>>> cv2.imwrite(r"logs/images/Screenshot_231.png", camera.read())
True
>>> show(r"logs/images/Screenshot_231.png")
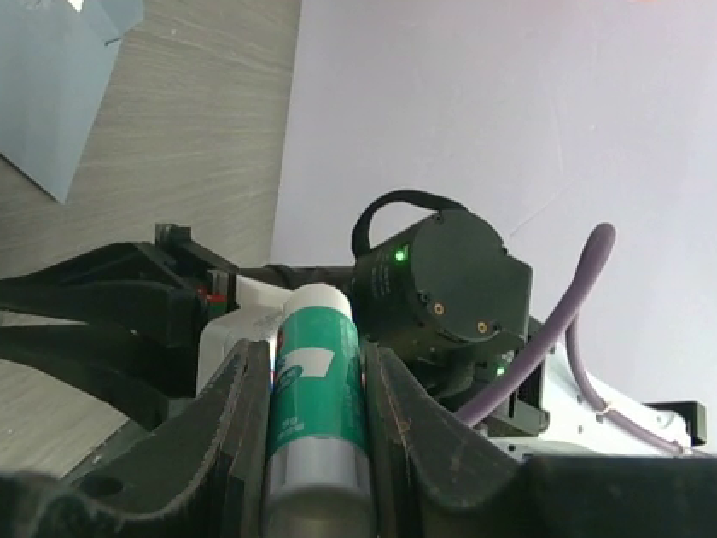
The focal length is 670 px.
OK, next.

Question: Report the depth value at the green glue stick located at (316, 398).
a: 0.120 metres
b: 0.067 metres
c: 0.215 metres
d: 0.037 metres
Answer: a

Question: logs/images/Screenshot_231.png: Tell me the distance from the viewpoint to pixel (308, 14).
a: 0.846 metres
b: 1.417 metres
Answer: a

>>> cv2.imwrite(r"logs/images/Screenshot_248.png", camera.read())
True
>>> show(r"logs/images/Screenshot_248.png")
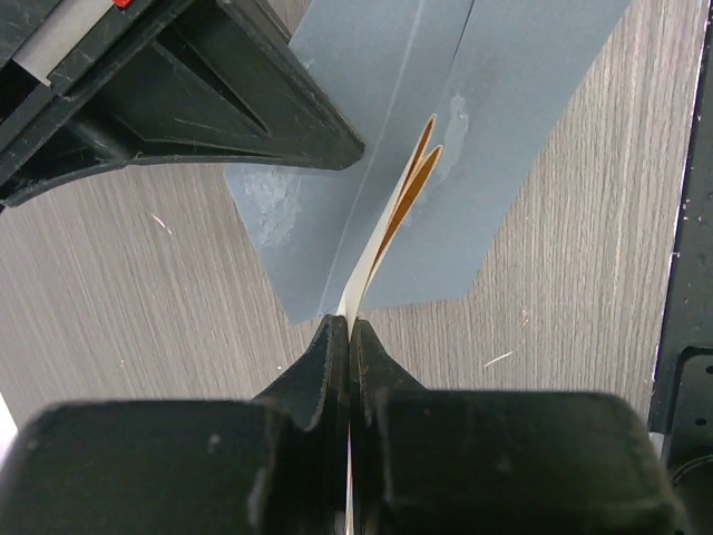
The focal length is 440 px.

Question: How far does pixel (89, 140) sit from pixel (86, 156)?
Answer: 0.008 metres

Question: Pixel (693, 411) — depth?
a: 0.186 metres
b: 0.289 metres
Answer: b

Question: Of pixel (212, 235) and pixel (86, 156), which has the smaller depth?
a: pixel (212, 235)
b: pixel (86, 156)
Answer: b

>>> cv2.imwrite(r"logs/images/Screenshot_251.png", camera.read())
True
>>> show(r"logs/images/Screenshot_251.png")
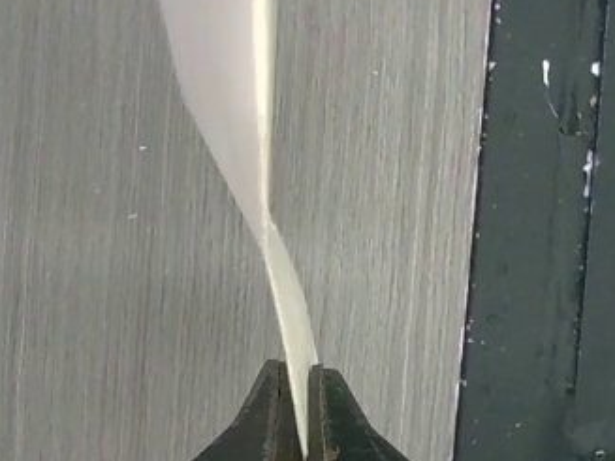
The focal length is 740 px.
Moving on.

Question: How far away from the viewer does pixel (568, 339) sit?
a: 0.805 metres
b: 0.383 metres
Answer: b

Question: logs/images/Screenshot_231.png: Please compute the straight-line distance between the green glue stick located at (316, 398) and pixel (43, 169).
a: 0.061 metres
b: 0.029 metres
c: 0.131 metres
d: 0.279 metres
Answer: d

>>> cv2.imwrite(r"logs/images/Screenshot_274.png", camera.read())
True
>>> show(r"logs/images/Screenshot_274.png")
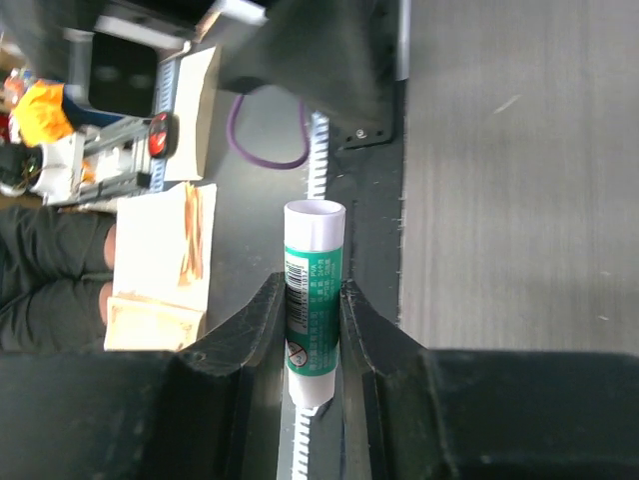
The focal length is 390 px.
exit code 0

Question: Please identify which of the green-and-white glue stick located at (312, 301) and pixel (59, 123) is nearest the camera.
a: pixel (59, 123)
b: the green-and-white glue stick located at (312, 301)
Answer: b

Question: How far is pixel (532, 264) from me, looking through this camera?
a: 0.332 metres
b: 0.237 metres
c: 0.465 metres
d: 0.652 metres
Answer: a

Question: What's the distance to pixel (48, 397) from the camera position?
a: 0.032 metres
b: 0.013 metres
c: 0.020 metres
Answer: a

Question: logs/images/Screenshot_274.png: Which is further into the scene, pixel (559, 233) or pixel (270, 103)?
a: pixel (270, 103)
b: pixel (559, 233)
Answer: a

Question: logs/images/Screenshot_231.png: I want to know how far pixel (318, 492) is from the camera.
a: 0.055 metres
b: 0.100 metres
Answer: b

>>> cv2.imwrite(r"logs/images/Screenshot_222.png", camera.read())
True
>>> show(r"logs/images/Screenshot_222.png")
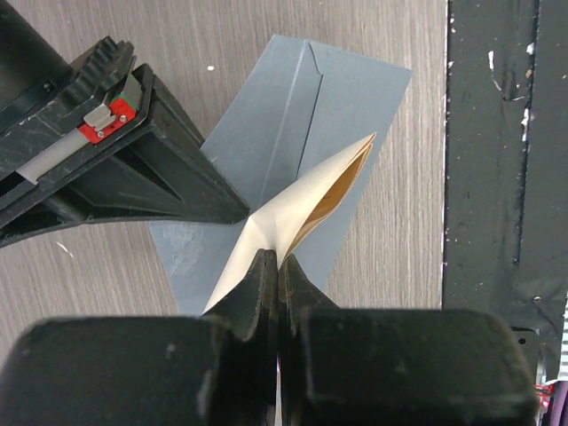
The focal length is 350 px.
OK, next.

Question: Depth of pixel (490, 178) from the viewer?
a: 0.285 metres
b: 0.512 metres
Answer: a

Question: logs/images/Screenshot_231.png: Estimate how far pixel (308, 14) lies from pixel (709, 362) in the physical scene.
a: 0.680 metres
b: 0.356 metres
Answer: a

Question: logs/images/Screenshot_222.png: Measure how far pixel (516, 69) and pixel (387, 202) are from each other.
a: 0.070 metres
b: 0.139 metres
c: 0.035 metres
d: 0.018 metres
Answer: b

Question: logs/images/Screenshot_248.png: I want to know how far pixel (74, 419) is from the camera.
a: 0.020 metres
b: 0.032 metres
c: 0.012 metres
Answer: b

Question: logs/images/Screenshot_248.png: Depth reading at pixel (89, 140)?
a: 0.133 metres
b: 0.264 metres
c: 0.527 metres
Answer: a

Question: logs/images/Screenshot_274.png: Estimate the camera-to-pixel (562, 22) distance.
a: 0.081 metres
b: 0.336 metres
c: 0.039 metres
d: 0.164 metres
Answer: b

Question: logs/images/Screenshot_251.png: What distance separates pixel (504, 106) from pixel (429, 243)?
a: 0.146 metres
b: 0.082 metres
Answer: b

